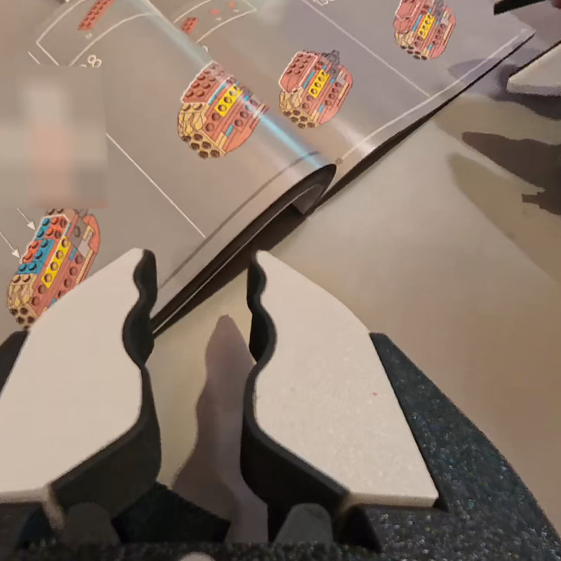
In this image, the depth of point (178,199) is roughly 157 mm.
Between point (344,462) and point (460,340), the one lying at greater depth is point (460,340).
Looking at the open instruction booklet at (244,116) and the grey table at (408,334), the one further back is the grey table.
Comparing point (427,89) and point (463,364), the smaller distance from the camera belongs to point (463,364).
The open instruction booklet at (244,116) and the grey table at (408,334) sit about 111 mm from each other.
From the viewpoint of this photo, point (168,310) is 155 mm away.
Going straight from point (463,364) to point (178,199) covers 133 mm.
